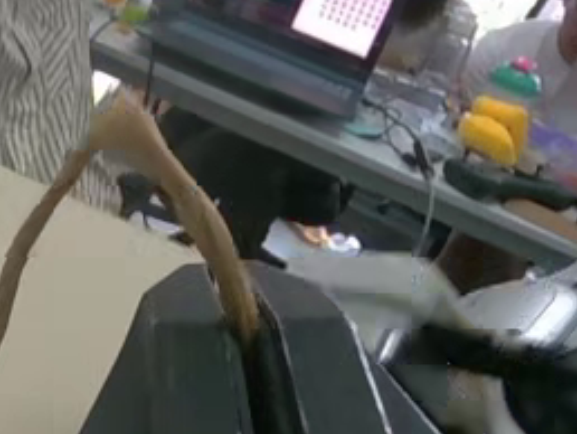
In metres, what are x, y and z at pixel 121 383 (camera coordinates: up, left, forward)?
(-0.014, 0.014, 0.073)

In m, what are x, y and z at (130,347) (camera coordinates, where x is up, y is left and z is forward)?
(-0.011, 0.014, 0.076)

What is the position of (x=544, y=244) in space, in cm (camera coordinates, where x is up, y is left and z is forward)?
(-3.6, -31.7, 118.3)

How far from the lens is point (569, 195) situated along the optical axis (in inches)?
51.55

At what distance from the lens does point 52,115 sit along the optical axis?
1058 mm

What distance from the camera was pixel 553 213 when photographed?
1.28 meters

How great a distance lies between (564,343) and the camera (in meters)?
0.32

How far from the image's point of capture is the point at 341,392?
71 millimetres

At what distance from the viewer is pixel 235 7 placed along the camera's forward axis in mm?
1333

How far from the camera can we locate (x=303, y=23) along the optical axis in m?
1.33

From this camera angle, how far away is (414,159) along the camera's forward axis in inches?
48.63

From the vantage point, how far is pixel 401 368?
256 mm
